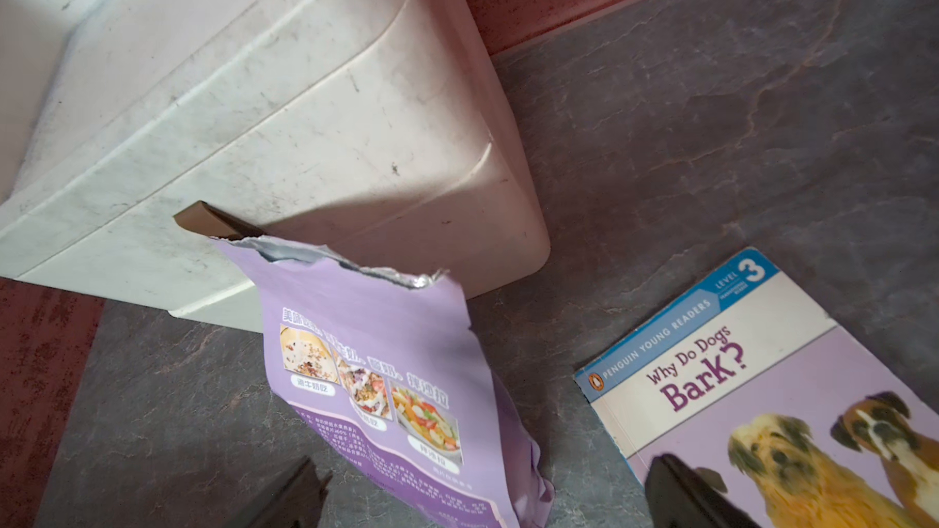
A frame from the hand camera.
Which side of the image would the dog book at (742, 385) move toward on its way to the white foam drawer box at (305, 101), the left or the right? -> Left
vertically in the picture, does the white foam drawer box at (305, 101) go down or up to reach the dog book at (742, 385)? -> Down
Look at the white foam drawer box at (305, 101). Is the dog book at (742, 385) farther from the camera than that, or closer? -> Farther
